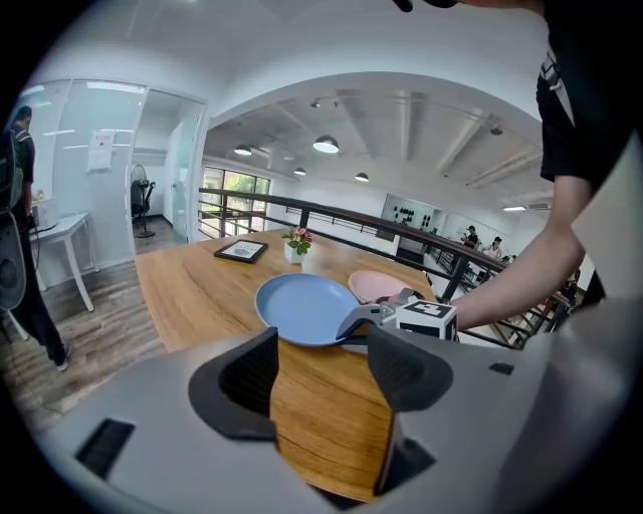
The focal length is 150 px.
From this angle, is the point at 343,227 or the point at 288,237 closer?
the point at 288,237

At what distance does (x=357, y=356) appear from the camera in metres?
0.256

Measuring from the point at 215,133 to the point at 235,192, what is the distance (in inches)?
156.84

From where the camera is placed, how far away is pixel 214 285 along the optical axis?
13.58 inches

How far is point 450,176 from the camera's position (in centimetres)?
417.8

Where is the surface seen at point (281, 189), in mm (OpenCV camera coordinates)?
(-1875, -3119, 6548)

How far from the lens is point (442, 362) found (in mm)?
39

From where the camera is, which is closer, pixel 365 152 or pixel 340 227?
pixel 365 152

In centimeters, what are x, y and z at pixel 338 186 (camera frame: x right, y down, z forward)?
(65.8, -296.5, 602.0)

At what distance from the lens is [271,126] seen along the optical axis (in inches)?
144.54

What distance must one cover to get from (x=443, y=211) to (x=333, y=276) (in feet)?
21.874

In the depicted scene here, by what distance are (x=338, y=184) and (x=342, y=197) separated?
1.888 ft

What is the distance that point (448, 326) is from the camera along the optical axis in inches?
5.12

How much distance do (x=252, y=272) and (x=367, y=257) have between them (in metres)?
0.630

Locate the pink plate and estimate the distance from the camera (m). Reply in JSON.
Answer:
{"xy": [377, 286], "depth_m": 0.517}

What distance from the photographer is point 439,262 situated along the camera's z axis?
405.8 cm

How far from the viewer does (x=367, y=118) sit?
305.9cm

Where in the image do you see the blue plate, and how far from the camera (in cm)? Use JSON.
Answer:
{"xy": [302, 306], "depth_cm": 35.1}

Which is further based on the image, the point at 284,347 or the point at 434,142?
the point at 434,142

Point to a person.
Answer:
(22, 210)
